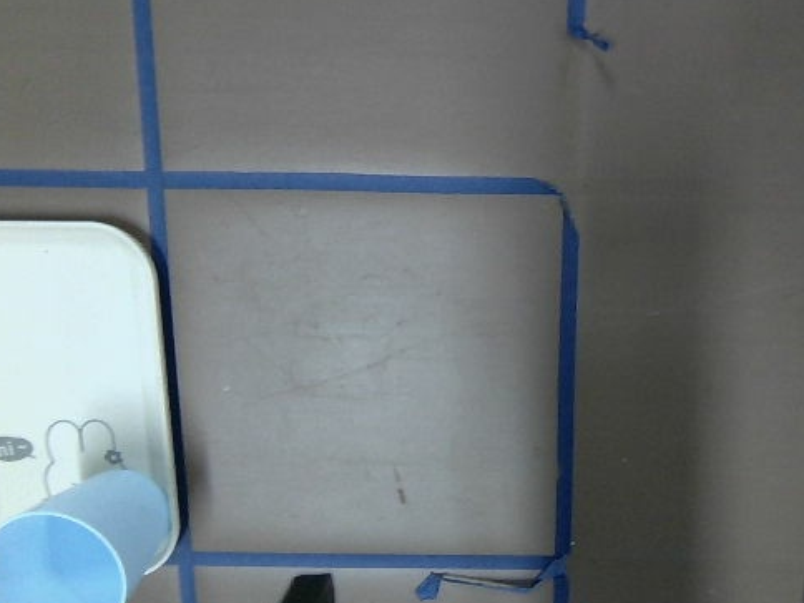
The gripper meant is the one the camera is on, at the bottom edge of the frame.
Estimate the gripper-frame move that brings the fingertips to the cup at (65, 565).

28.0 centimeters to the left / 12.4 centimeters down / 27.6 centimeters forward

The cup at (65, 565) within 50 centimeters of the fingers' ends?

yes

